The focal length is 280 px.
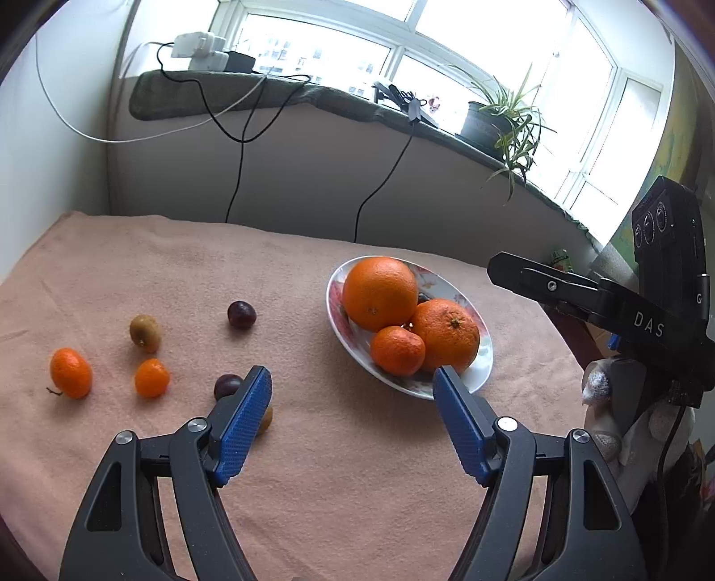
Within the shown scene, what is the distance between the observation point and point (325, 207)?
1.563ft

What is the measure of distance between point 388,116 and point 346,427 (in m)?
0.454

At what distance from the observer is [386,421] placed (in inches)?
7.67

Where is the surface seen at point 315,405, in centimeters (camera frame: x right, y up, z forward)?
(-2.7, -8.0, 19.1)

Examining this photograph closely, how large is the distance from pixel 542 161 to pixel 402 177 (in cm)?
163.1

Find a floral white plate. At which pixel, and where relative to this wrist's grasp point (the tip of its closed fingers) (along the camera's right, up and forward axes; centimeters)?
(481, 371), offset (12.2, -3.6, 10.3)

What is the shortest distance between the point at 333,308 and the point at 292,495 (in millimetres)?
150

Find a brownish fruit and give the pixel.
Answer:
[266, 420]

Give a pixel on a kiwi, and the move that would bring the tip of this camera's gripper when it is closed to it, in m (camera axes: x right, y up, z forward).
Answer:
(145, 333), offset (-0.150, 0.008, 0.027)

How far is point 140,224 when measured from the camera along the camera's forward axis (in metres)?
0.259

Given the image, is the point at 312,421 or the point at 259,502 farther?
the point at 312,421

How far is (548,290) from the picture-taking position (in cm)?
11.1

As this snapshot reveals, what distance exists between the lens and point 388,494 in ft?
0.493

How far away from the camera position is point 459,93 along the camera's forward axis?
1.007m

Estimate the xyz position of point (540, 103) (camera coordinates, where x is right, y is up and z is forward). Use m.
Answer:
(1.114, 1.149, 1.023)

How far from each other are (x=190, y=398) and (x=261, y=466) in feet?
0.225

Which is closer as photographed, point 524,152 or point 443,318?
point 443,318

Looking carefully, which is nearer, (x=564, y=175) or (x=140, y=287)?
(x=140, y=287)

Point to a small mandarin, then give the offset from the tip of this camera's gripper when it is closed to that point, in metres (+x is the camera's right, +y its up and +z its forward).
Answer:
(397, 350), offset (0.031, -0.002, 0.055)

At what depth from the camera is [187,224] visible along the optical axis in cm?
29.1

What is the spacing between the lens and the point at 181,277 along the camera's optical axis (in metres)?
0.231
